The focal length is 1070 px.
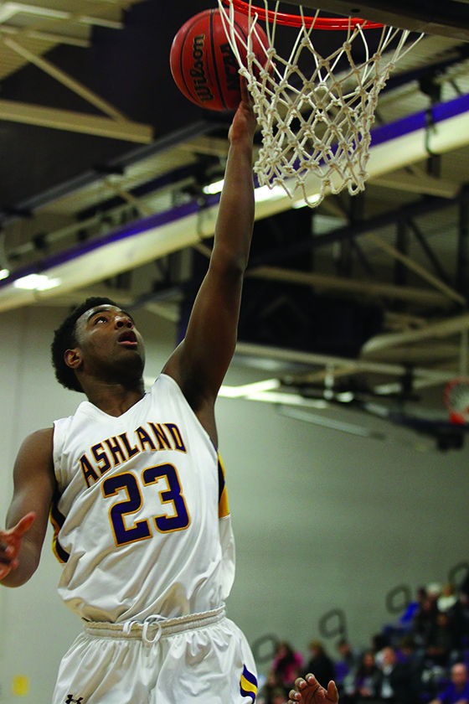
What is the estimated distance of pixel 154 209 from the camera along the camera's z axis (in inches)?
531

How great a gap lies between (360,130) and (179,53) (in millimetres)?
742

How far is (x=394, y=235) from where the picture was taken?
14.3 meters

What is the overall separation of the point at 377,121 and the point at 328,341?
431cm

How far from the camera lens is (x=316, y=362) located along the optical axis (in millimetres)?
13656

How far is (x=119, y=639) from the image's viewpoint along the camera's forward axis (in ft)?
9.13

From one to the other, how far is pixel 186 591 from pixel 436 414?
13997 mm

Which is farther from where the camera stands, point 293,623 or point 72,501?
point 293,623

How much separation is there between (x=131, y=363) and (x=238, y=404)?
13.2 m

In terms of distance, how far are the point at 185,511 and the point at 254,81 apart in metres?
1.50

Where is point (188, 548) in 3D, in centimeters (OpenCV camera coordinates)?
(-12, 52, 281)

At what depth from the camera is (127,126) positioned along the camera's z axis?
29.5ft

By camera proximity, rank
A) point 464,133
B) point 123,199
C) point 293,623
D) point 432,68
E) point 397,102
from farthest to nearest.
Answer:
point 293,623, point 123,199, point 397,102, point 432,68, point 464,133

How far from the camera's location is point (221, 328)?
3.03m

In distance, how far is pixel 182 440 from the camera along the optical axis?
2953mm

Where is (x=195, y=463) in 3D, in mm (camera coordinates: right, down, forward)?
(-107, 304, 2930)

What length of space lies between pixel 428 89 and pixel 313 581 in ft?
35.2

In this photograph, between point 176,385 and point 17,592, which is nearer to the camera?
point 176,385

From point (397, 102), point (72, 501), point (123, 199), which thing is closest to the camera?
point (72, 501)

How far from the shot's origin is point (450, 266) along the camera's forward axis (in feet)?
50.6

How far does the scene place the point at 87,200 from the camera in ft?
46.3

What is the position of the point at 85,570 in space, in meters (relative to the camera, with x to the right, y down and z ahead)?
(-0.39, 0.58, 2.82)

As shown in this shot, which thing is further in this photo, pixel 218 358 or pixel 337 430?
pixel 337 430
